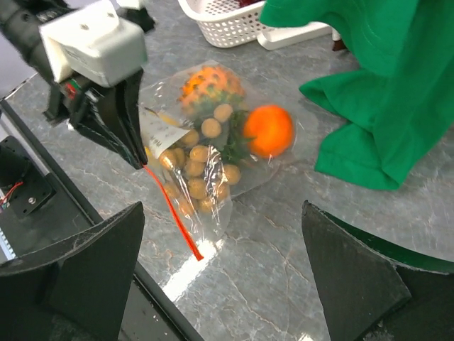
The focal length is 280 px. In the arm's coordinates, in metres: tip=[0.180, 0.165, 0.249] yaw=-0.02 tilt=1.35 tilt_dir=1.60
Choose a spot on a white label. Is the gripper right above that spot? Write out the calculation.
White label: at (159, 135)
Going straight down, the gripper lands at: (262, 271)
Offset right in the image ≈ -0.096 m
Offset up in the image ≈ 0.133 m
Image right, in the arm's axes = (cos(yaw), sin(yaw)) = (cos(-0.02), sin(-0.02)) = (1.000, -0.020)
Image up, in the arm's axes = (-sin(yaw), cos(yaw)) = (0.020, 1.000)
Move = offset right * image right + offset up * image up = -0.096 * (1.000, -0.020) + 0.133 * (0.020, 1.000) = (-0.093, 0.135) m
Target = tip + move = (0.180, 0.165) + (-0.093, 0.135) = (0.087, 0.300) m
Length of the move = sqrt((-0.093)^2 + 0.135^2) = 0.164 m
Lined up (within 0.02 m)? 0.164 >= 0.02, so no
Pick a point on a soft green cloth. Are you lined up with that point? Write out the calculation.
Soft green cloth: at (396, 102)
Going straight down, the gripper lands at: (262, 271)
Offset right in the image ≈ 0.165 m
Offset up in the image ≈ 0.152 m
Image right, in the arm's axes = (cos(yaw), sin(yaw)) = (cos(-0.02), sin(-0.02)) = (1.000, -0.020)
Image up, in the arm's axes = (-sin(yaw), cos(yaw)) = (0.020, 1.000)
Move = offset right * image right + offset up * image up = 0.165 * (1.000, -0.020) + 0.152 * (0.020, 1.000) = (0.168, 0.149) m
Target = tip + move = (0.180, 0.165) + (0.168, 0.149) = (0.348, 0.314) m
Length of the move = sqrt(0.168^2 + 0.149^2) = 0.225 m
Lined up (within 0.02 m)? 0.225 >= 0.02, so no
